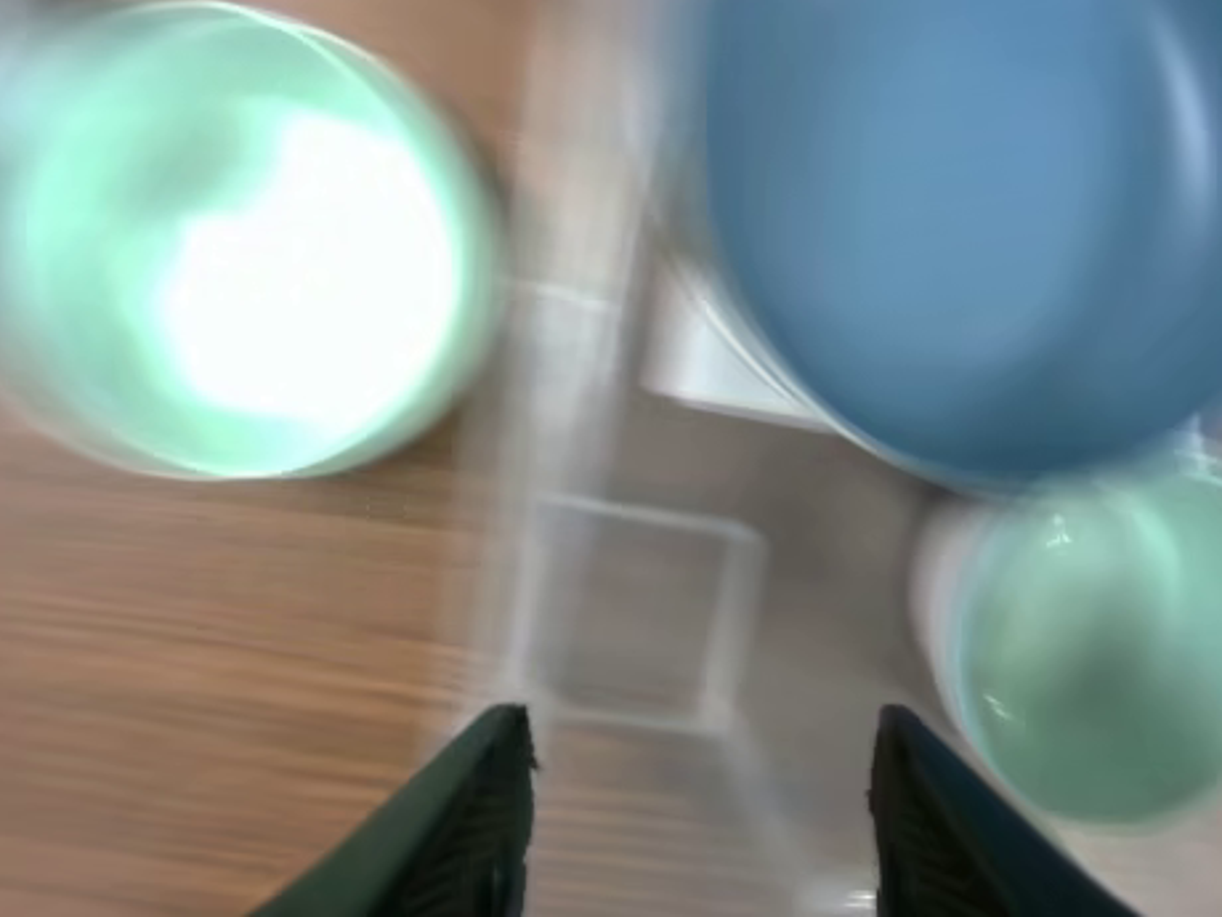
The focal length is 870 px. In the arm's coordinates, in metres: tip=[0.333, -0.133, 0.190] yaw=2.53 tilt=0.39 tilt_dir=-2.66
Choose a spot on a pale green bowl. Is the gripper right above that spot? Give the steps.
Pale green bowl: at (208, 227)
Spot straight below the gripper: (594, 472)
Offset right in the image: about -0.117 m
Offset up in the image: about 0.078 m
Image right, in the arm's axes = (cos(yaw), sin(yaw)) = (cos(2.53), sin(2.53)) = (-0.819, 0.574)
Image up, in the arm's axes = (-sin(yaw), cos(yaw)) = (-0.574, -0.819)
Move = offset right * image right + offset up * image up = -0.117 * (-0.819, 0.574) + 0.078 * (-0.574, -0.819) = (0.051, -0.131) m
Target = tip + move = (0.333, -0.133) + (0.051, -0.131) = (0.384, -0.264) m
Distance to move = sqrt(0.051^2 + (-0.131)^2) = 0.141 m
Lined up (within 0.02 m)? 0.141 >= 0.02, so no
